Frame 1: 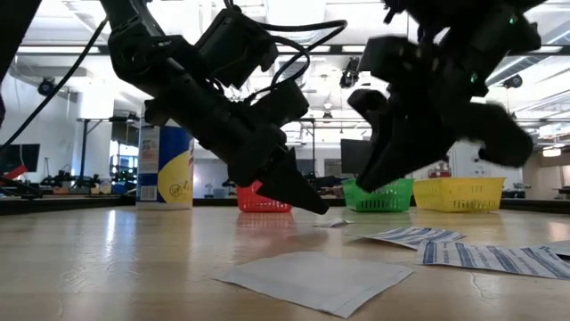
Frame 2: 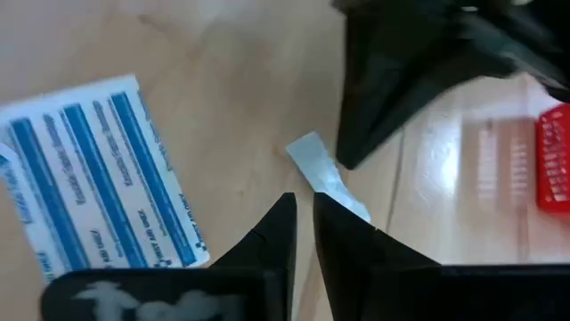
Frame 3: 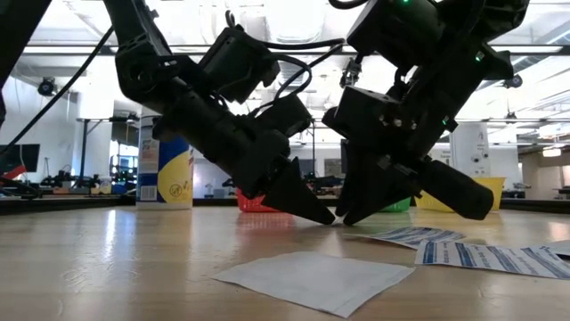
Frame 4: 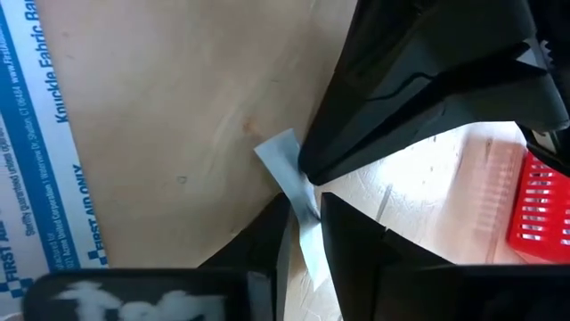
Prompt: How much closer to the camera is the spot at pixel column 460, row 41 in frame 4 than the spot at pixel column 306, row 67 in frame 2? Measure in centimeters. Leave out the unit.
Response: 10.4

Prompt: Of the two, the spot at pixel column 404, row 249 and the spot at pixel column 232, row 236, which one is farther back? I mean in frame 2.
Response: spot at pixel column 232, row 236

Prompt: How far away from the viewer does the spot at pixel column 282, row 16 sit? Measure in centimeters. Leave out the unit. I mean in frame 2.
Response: 17.3

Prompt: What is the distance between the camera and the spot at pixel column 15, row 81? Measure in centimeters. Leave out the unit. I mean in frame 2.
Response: 11.5

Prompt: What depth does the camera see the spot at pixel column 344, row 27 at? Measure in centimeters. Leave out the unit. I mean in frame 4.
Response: 12.7

